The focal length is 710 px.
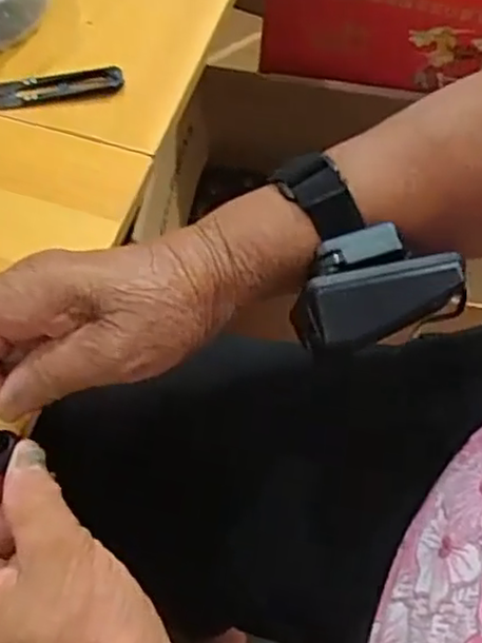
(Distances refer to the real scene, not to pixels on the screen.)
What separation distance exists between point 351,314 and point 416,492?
0.151 m

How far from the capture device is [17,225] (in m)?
0.422

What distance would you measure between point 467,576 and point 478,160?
0.168 metres

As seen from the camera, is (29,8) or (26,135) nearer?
(26,135)

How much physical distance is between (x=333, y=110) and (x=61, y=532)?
73.4 centimetres

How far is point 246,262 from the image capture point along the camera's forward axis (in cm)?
29.8

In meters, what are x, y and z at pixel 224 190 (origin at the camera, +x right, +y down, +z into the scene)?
(-0.026, -0.199, 1.065)

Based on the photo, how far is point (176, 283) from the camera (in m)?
0.290

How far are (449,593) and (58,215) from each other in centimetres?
29.4

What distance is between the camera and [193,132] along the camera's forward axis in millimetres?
896

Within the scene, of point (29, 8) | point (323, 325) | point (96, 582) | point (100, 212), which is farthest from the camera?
point (29, 8)

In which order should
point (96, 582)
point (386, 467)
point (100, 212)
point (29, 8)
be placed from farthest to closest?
1. point (29, 8)
2. point (100, 212)
3. point (386, 467)
4. point (96, 582)

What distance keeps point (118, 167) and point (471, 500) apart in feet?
0.929

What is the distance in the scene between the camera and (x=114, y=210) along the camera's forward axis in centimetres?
43.2

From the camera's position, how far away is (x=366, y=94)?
2.896 ft

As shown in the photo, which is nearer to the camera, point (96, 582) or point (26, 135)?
point (96, 582)

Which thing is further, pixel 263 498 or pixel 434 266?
pixel 263 498

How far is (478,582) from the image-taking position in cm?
27.9

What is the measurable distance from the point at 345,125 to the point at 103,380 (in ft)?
2.292

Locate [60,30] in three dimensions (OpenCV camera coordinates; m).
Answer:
(-0.131, -0.211, 0.498)

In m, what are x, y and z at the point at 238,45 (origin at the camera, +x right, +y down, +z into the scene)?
(-0.004, -0.472, 1.196)

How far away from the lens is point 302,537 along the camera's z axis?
16.05 inches

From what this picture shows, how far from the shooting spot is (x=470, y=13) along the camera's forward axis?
30.62 inches
